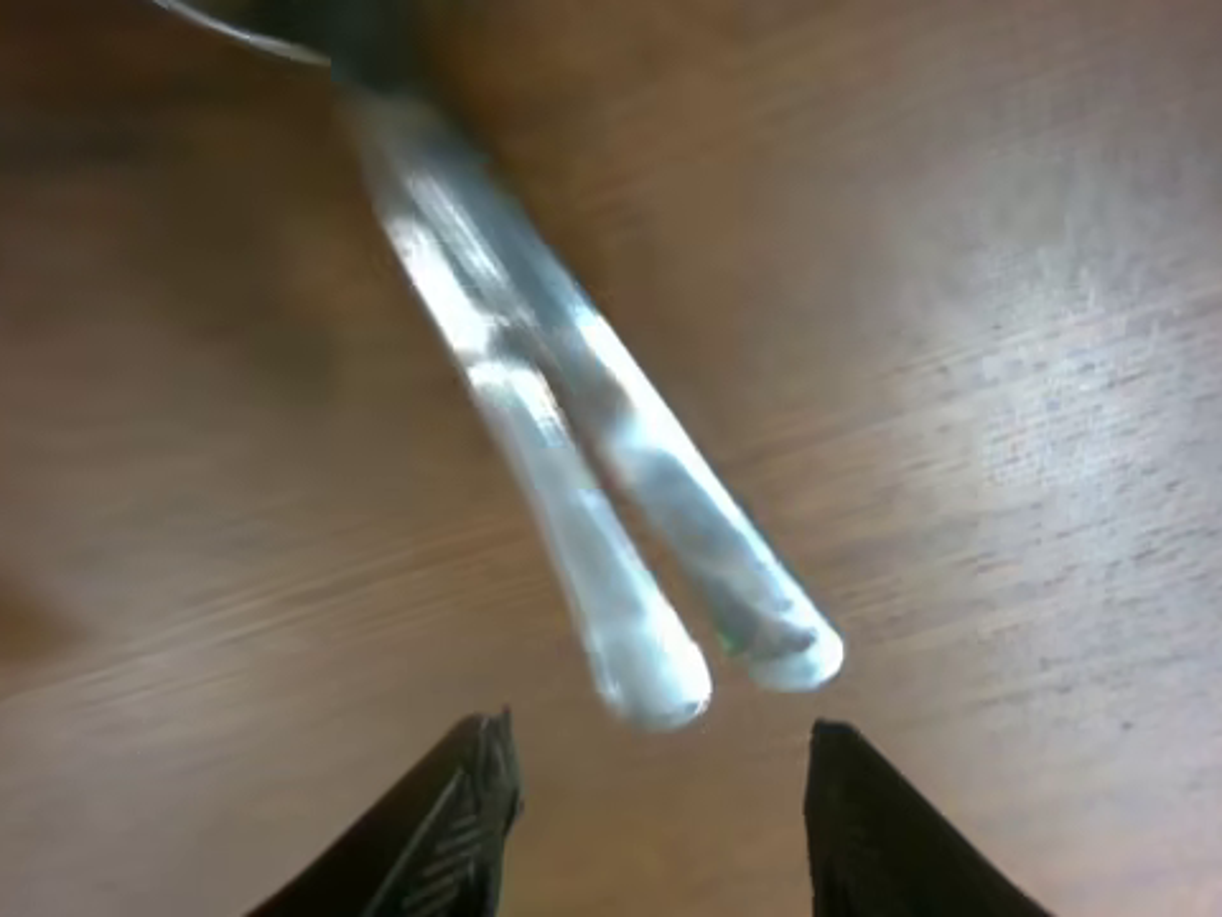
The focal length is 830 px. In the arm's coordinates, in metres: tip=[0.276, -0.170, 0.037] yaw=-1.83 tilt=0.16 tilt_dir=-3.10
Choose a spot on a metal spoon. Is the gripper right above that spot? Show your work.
Metal spoon: pixel (523, 327)
Going straight down, the gripper lands at: (636, 508)
Offset right in the image ≈ -0.015 m
Offset up in the image ≈ 0.032 m
Image right, in the arm's axes = (cos(yaw), sin(yaw)) = (cos(-1.83), sin(-1.83)) = (-0.256, -0.967)
Image up, in the arm's axes = (-sin(yaw), cos(yaw)) = (0.967, -0.256)
Move = offset right × image right + offset up × image up = -0.015 × (-0.256, -0.967) + 0.032 × (0.967, -0.256) = (0.035, 0.006) m
Target = tip + move = (0.276, -0.170) + (0.035, 0.006) = (0.311, -0.164) m
Distance to move = √(0.035² + 0.006²) = 0.036 m
Lined up (within 0.02 m)? 0.036 ≥ 0.02, so no
